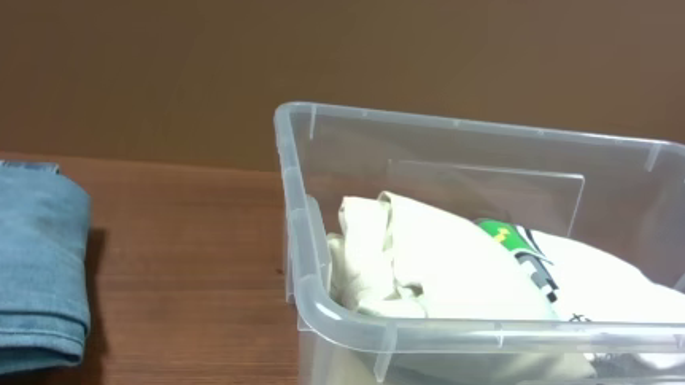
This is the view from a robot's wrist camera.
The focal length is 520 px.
Input: What's the z-distance of the spot at (636, 365) from the camera? (in centimetres)
Output: 21.4 centimetres
Input: distance camera the spot at (312, 110)
(in centimetres)
Output: 40.9 centimetres
Input: depth check: the spot at (399, 3) vs the spot at (218, 306), which is farther
Output: the spot at (399, 3)
Input: Which of these is closer to the viewer: the spot at (522, 328) or the spot at (180, 93)?
Output: the spot at (522, 328)
Input: In this picture, how far from the camera is the spot at (491, 140)? (in centimetres)
Output: 44.1 centimetres
